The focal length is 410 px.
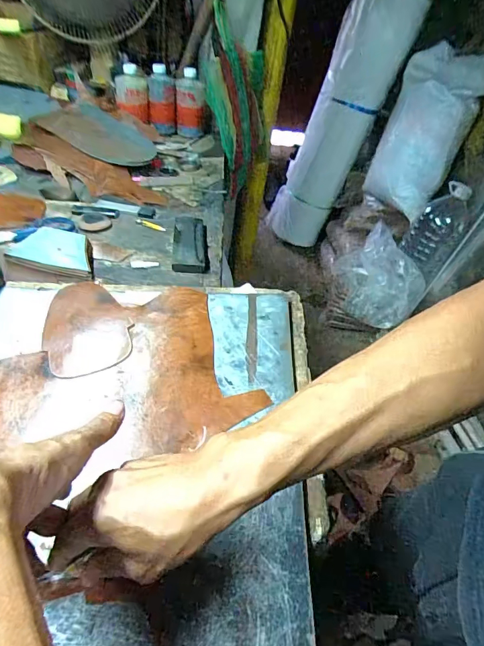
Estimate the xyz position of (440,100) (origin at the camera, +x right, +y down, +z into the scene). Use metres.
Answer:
(0.859, -0.961, 1.763)

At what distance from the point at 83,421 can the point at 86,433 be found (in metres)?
0.153

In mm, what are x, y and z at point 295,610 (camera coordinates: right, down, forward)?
(41, 218, 310)

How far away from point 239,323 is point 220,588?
284 millimetres

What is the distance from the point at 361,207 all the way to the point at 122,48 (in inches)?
49.41

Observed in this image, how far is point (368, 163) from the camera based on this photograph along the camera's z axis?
6.787 feet

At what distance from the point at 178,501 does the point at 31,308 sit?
372mm

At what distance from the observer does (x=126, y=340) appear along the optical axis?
483 millimetres

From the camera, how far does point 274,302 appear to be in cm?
54.6

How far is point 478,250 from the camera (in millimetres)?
1612

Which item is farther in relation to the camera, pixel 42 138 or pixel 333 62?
pixel 333 62

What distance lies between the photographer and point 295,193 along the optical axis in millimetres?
2260

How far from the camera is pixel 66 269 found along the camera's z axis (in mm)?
596

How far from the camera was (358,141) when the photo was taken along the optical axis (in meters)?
1.954

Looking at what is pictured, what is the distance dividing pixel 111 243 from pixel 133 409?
0.348 m

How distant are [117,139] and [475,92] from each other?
1.625m

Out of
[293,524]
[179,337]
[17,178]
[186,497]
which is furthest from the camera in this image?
[17,178]

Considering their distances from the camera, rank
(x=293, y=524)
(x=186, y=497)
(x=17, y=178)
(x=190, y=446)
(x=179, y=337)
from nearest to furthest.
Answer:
(x=186, y=497)
(x=293, y=524)
(x=190, y=446)
(x=179, y=337)
(x=17, y=178)

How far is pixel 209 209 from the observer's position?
80.3 cm

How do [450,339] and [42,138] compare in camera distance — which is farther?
[42,138]

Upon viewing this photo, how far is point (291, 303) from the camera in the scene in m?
0.549

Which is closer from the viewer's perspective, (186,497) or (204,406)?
(186,497)

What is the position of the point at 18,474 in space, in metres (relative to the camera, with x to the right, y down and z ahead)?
(-0.117, 0.079, 0.213)
